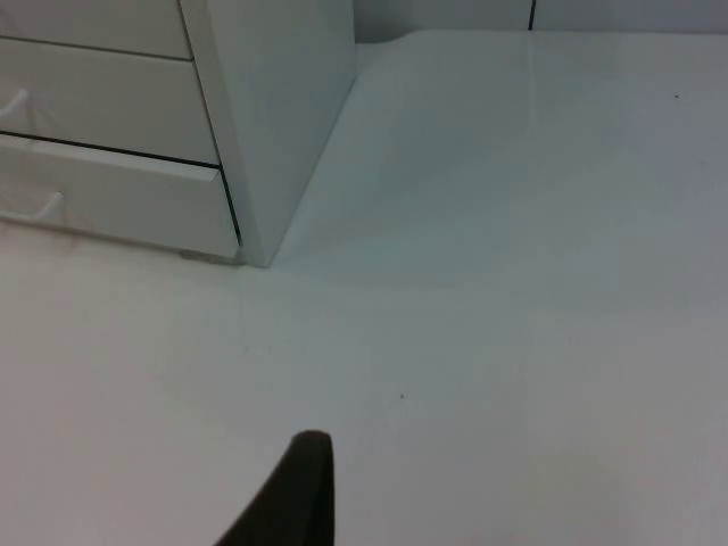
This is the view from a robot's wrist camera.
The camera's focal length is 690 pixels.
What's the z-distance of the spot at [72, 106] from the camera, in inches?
about 17.4 in
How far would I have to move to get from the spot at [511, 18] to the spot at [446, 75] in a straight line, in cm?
about 13.5 cm
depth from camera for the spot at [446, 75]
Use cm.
about 67.9 cm
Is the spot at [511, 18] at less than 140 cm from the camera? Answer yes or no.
yes
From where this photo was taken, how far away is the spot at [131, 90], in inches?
about 16.5 in
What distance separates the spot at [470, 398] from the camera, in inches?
about 17.4 in
